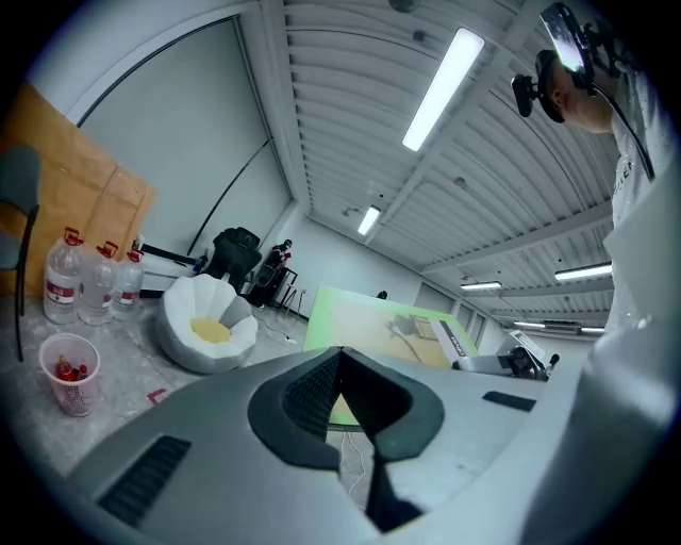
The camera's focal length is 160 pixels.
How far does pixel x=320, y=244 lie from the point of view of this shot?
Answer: 451.8 cm
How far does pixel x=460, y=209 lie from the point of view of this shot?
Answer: 197.9 cm
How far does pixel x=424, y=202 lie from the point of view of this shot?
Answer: 228.9 cm
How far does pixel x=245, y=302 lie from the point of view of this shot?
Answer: 145.5 cm
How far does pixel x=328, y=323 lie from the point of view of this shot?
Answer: 17.8 cm
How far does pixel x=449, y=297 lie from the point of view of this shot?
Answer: 465.9 cm
